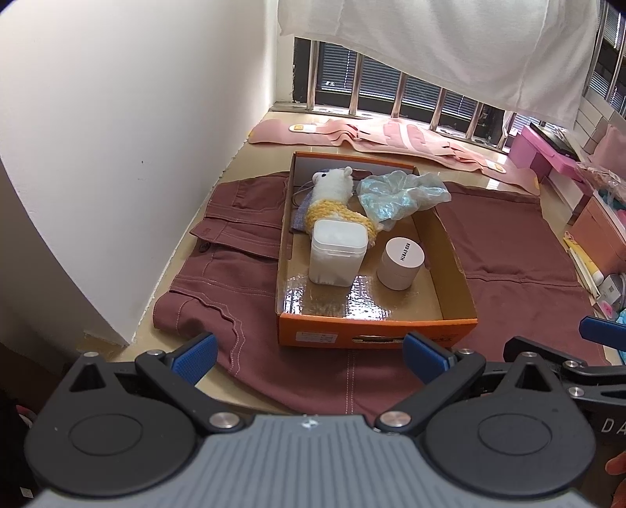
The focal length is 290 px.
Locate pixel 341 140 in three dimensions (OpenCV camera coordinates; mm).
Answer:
(75, -299, 666)

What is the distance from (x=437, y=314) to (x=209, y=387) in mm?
306

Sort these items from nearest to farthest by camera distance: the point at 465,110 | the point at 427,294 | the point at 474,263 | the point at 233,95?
the point at 427,294, the point at 474,263, the point at 233,95, the point at 465,110

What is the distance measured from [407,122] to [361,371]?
752 mm

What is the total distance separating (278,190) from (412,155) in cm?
38.5

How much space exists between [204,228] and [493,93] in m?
0.845

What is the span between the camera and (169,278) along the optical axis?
39.0 centimetres

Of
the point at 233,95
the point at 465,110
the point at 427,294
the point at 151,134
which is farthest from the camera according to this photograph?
the point at 465,110

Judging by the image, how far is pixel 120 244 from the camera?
0.285 m

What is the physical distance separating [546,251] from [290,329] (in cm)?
57.0

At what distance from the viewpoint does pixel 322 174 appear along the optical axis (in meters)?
0.430

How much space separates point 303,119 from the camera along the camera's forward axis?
780 millimetres

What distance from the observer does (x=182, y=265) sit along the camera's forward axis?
407 millimetres

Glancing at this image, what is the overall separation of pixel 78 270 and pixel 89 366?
0.210m

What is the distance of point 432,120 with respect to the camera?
31.09 inches

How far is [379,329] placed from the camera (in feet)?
0.927

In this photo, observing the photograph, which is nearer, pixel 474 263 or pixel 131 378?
pixel 131 378

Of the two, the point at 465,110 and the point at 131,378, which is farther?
the point at 465,110

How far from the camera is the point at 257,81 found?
659 mm

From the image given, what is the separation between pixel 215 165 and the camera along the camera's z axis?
52.5 centimetres

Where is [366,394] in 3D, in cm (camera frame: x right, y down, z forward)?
(6.1, 14.5, 29.6)

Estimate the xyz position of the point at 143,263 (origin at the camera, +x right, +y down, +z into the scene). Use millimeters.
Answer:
(-220, 1, 341)

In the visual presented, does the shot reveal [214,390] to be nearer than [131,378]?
No
